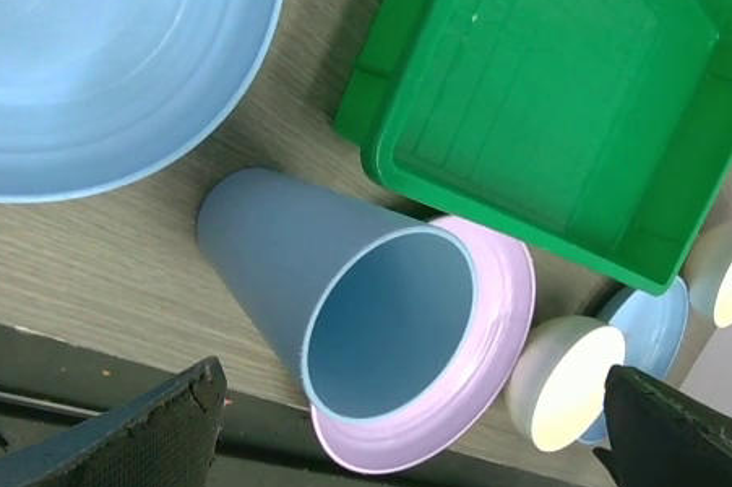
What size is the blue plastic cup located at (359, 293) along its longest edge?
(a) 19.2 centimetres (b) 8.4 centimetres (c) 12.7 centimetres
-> (c) 12.7 centimetres
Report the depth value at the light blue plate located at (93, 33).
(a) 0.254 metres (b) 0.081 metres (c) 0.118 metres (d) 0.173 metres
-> (a) 0.254 metres
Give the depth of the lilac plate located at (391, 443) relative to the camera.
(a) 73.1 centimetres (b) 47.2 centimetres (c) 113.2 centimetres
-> (b) 47.2 centimetres
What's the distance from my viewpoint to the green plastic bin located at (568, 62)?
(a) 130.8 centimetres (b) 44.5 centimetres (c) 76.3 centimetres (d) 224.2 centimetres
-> (b) 44.5 centimetres
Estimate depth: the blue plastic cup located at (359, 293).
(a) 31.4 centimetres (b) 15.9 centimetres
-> (a) 31.4 centimetres
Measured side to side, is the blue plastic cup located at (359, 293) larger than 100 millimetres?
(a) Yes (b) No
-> (b) No
